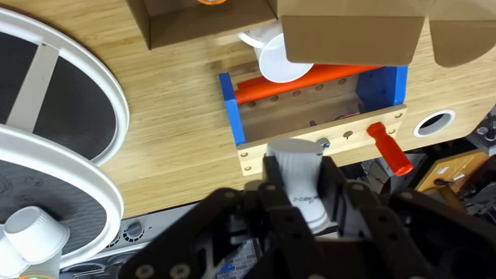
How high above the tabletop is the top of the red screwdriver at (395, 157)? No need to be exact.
About 20 centimeters.
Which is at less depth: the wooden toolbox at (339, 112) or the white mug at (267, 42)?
The white mug.
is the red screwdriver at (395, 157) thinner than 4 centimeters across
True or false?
True.
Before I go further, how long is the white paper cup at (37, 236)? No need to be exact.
About 6 centimeters.
